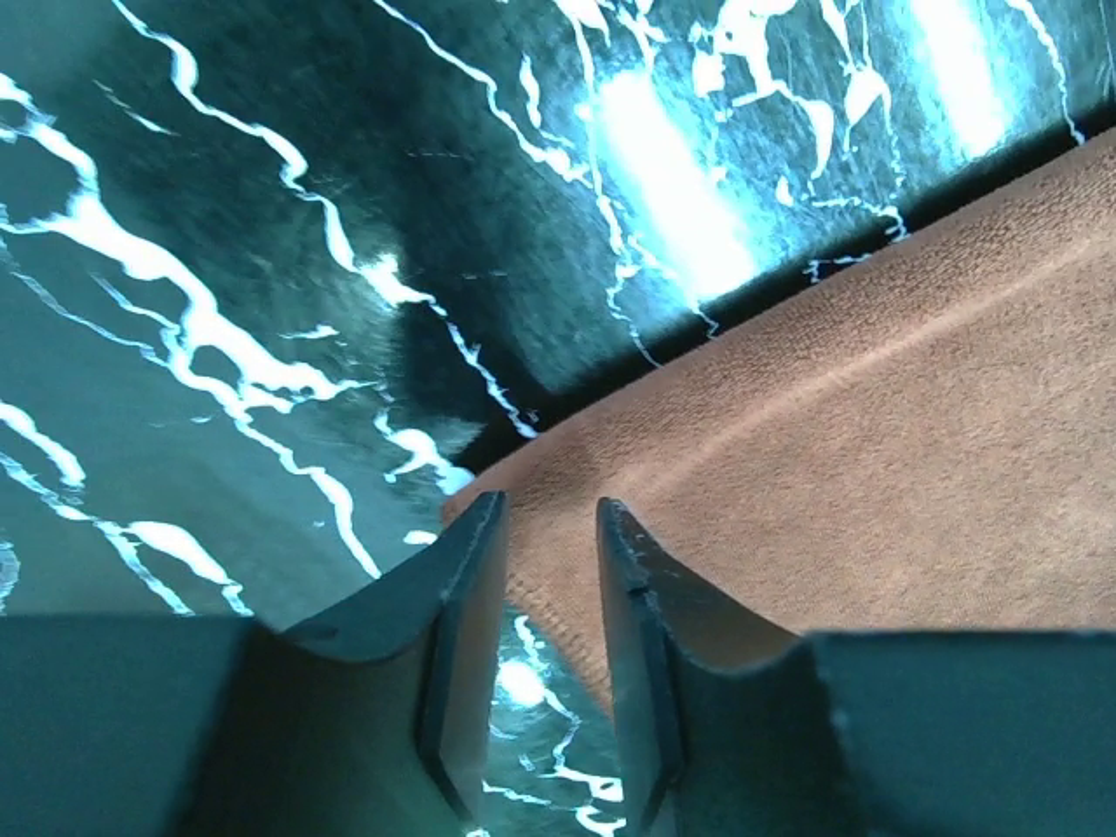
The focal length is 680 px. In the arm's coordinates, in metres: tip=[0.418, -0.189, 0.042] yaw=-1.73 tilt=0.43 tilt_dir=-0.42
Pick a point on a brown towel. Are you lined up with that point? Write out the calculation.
Brown towel: at (884, 454)
Going straight down, the gripper lands at: (542, 464)
Error right in the picture: about 0.092 m
Error up in the picture: about -0.003 m
Picture right, in the arm's axes = (cos(yaw), sin(yaw)) = (cos(-1.73), sin(-1.73)) = (-0.159, -0.987)
Picture up, in the arm's axes = (-sin(yaw), cos(yaw)) = (0.987, -0.159)
Move = error right * picture right + error up * picture up = 0.092 * (-0.159, -0.987) + (-0.003) * (0.987, -0.159) = (-0.018, -0.090) m
Target = tip + move = (0.418, -0.189) + (-0.018, -0.090) = (0.400, -0.279) m
Distance to move = sqrt((-0.018)^2 + (-0.090)^2) = 0.092 m
Lined up (within 0.02 m)? 0.092 >= 0.02, so no
